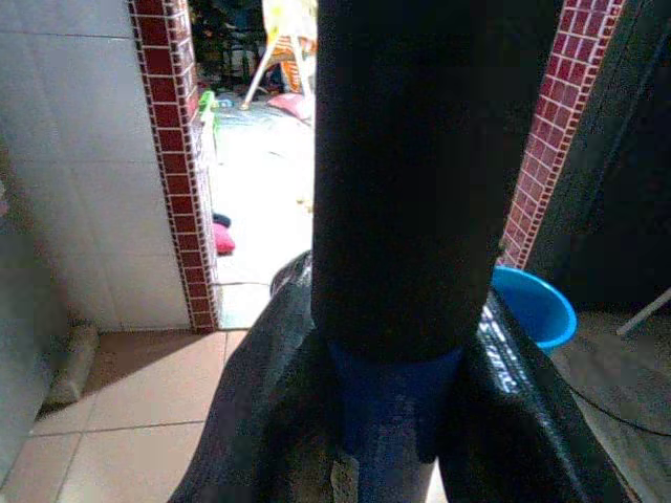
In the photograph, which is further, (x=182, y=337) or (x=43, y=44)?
(x=182, y=337)

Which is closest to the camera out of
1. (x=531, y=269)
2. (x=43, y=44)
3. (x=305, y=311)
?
(x=305, y=311)

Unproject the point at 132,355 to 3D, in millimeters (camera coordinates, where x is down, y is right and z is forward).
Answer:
(280, -508, 1071)

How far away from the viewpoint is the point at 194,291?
108.4cm

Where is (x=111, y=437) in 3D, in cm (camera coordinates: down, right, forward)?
(40.8, -47.2, 90.0)

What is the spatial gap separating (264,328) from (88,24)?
88.0 cm

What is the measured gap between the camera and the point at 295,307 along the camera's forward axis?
0.206 ft

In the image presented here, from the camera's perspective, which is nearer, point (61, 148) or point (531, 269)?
point (61, 148)

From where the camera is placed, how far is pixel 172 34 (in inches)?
29.81

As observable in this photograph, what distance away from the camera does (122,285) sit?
1.06 meters

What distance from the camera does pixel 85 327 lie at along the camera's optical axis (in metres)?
1.07

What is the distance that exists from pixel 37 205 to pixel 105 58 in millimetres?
371

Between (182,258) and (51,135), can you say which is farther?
(182,258)

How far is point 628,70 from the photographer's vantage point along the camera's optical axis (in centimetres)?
91.3

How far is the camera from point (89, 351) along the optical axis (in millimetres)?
1037

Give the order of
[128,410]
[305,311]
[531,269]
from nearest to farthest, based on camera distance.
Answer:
[305,311], [128,410], [531,269]

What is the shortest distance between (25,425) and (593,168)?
1.35m

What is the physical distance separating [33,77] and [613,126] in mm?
1206

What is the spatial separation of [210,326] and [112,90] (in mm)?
625

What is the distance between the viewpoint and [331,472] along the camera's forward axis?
0.07m

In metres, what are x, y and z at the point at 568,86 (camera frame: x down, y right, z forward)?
(-0.368, 0.546, 0.995)

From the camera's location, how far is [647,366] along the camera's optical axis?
1133 millimetres

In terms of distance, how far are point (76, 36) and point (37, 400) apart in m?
0.70
